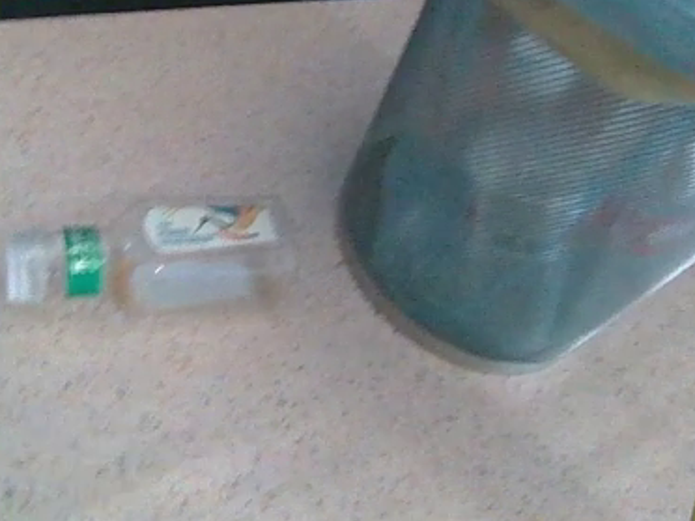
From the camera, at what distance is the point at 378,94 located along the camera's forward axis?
25.66 inches

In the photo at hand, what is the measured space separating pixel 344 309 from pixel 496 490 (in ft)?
0.485

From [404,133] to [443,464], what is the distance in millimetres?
205

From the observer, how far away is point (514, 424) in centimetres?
48.7

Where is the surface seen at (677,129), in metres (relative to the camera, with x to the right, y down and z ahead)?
(0.152, -0.061, 0.339)

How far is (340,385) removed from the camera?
1.492 feet

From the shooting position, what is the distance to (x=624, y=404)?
0.535 m

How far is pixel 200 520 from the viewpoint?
37.5 centimetres

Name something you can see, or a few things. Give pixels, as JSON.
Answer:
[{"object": "green band", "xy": [83, 264]}]

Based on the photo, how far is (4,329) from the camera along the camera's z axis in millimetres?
395

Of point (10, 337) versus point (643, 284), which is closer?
point (10, 337)

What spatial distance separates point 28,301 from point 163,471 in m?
0.115

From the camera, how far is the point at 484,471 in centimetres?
45.7

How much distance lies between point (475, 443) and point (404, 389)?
0.055 metres

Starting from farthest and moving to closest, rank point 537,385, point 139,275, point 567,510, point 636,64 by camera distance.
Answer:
point 537,385
point 567,510
point 139,275
point 636,64

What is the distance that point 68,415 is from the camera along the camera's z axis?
0.381 meters

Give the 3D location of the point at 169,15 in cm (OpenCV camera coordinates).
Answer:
(-15.4, -21.0, 61.2)

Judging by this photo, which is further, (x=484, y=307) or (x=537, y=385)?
(x=537, y=385)
